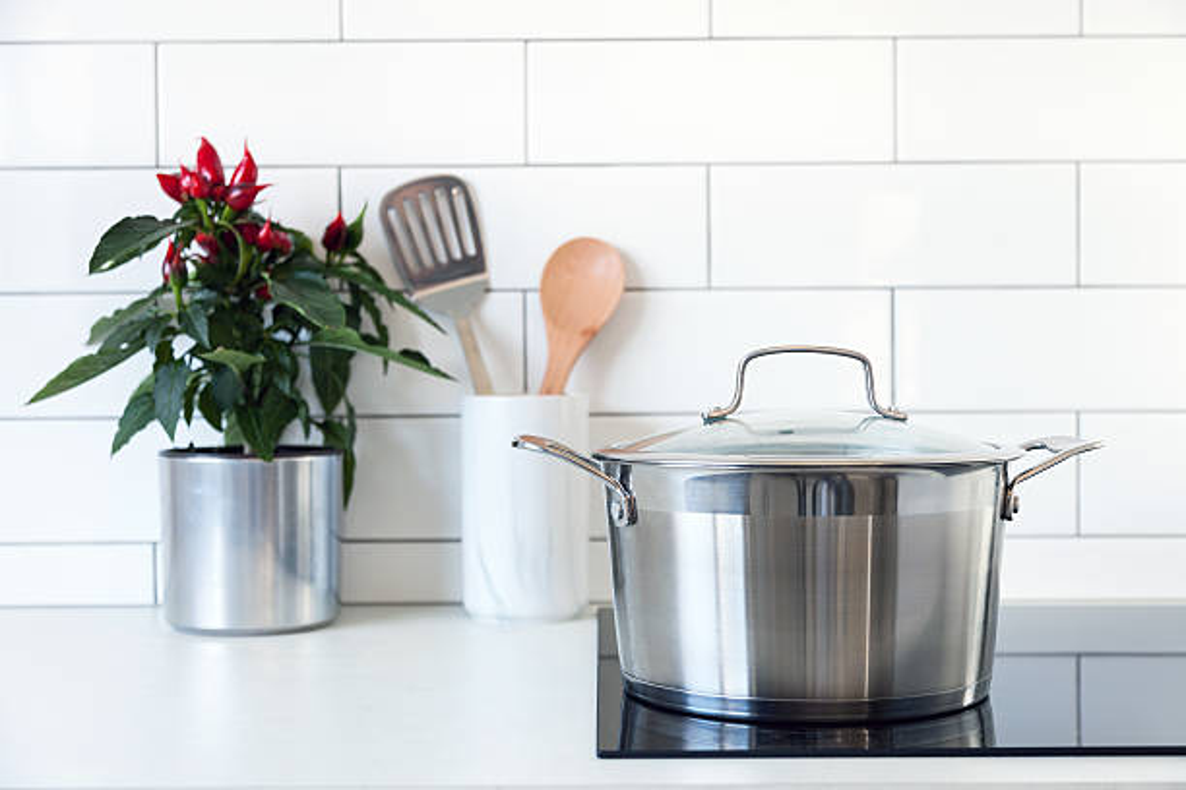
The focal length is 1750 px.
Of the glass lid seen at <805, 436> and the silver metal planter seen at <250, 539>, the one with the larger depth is the silver metal planter.
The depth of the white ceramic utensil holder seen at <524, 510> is 130 cm.
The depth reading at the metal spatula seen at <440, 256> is 136 cm.
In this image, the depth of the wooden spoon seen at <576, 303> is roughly 135 cm.
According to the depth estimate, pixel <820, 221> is 138 cm from the camera.
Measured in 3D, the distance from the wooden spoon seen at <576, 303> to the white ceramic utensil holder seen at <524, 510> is 17 cm.
